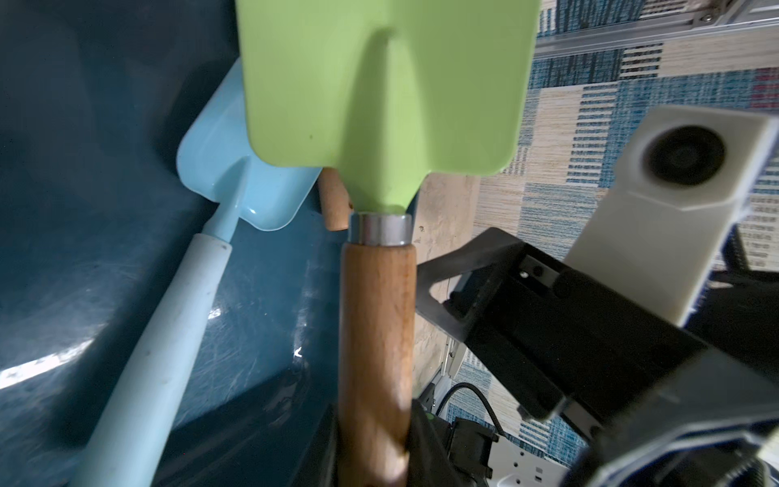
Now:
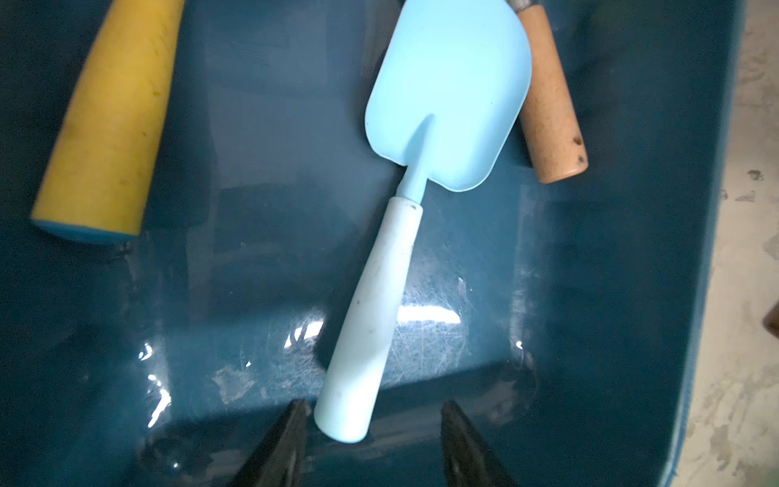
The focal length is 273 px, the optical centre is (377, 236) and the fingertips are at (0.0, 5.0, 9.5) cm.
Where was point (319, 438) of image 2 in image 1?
out of view
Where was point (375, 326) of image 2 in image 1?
[169, 375]
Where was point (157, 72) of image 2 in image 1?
out of view
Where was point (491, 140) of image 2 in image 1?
[295, 192]
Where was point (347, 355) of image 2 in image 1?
[129, 418]
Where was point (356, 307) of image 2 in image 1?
[145, 358]
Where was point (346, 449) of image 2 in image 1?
out of view
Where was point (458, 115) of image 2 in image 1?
[270, 167]
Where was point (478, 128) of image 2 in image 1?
[286, 181]
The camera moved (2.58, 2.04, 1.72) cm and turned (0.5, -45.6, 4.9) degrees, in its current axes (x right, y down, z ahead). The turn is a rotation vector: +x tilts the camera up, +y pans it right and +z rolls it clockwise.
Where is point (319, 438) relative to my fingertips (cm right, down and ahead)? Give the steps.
Same point in image 1: out of view, so can't triangulate
Depth ≈ 13.9 cm
Right of the camera ≈ -2.9 cm
Down from the camera ≈ 9.7 cm
Offset = (right, down, depth) - fingertips = (-2.9, 9.7, 13.9) - (0.0, 5.0, 9.5) = (-2.9, 4.7, 4.4) cm
Between the fingers? no
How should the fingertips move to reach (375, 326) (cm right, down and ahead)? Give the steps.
Same point in image 1: (169, 375)
Lens distortion: small
With the camera's turn undone = (169, 375) rotated by (-0.5, 45.6, -4.9) degrees = (426, 357)
Parallax in x = 426 - 375 = 51 px
Pixels from centre = 426 - 377 = 49 px
Depth = (focal length × move right - pixels from centre × move ahead) / parallax = (273 × 2.58 - 49 × 1.72) / 51 = (704.34 - 84.28) / 51 = 620.06 / 51 = 12.2 cm
Right of the camera ≈ -0.1 cm
Down from the camera ≈ 3.8 cm
Offset = (right, down, depth) - fingertips = (-0.1, 3.8, 12.2) - (0.0, 5.0, 9.5) = (-0.1, -1.2, 2.7) cm
Between the fingers? no
